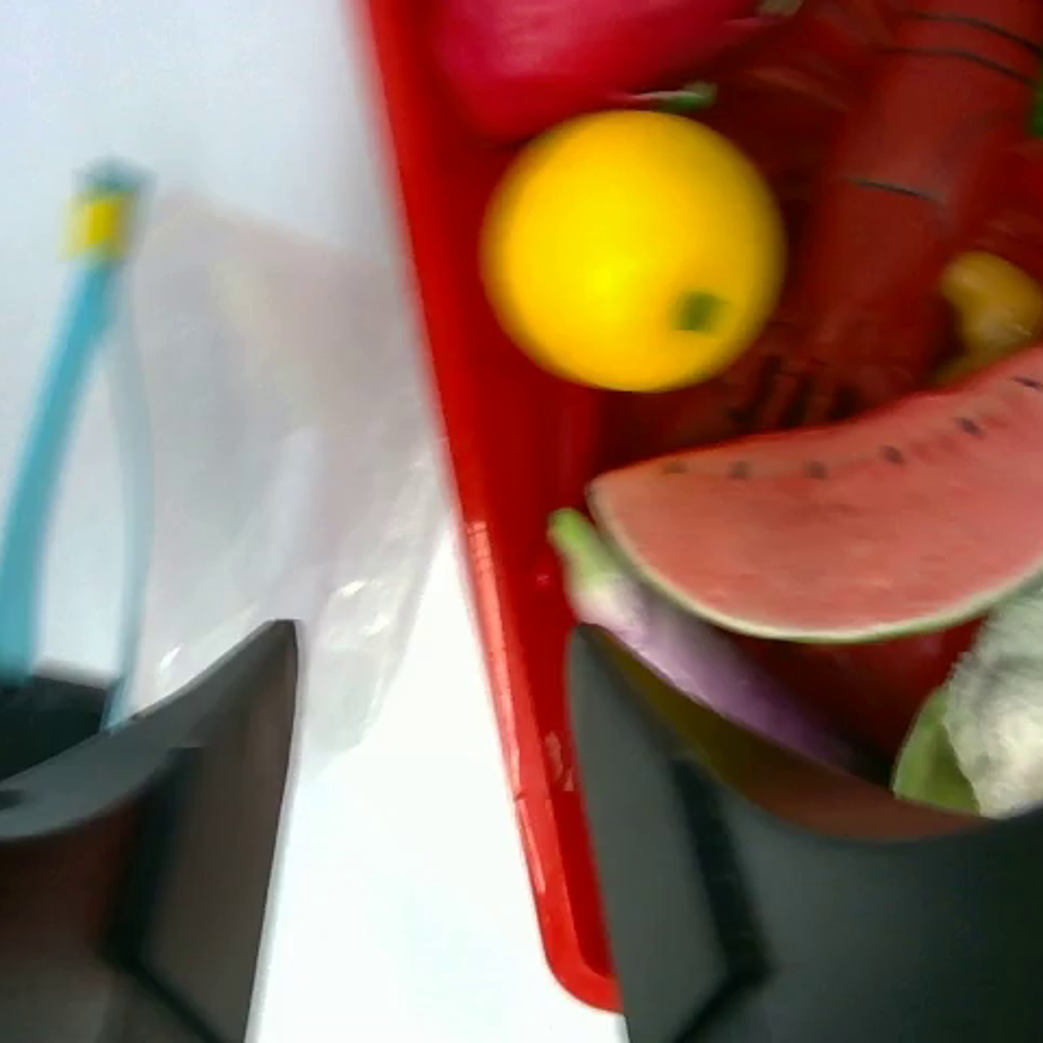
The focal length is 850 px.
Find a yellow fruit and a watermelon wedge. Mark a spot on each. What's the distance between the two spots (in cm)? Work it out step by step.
Yellow fruit: at (633, 248), depth ≈ 23.1 cm
Watermelon wedge: at (868, 522), depth ≈ 23.6 cm
Offset in the image plane ≈ 10.0 cm
Depth offset = 23.6 - 23.1 = 0.5 cm
Distance = √(offset in the image plane² + depth offset²) = √(10.0² + 0.5²) = 10.0 cm
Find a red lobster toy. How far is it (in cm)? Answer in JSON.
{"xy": [911, 196], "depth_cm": 23.6}
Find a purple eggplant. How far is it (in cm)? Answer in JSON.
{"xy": [694, 652], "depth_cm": 27.1}
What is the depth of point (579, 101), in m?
0.258
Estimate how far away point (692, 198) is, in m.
0.229
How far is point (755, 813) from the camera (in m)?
0.068
